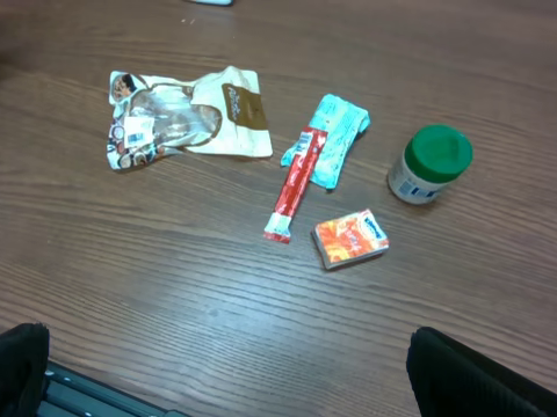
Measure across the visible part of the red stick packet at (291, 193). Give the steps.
True span: about 15.8 cm
Endpoints: (275, 240), (315, 129)
Apparent span = sqrt((315 - 275)^2 + (240 - 129)^2) = 118 px
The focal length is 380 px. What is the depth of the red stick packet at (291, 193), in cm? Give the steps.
Depth = focal length * true span / apparent span = 380 * 15.8 / 118 = 50.9 cm
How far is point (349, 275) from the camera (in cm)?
44.3
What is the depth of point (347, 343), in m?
0.41
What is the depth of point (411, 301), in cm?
42.9
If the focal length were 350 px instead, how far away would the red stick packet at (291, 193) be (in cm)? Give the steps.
Depth = focal length * true span / apparent span = 350 * 15.8 / 118 = 46.9 cm
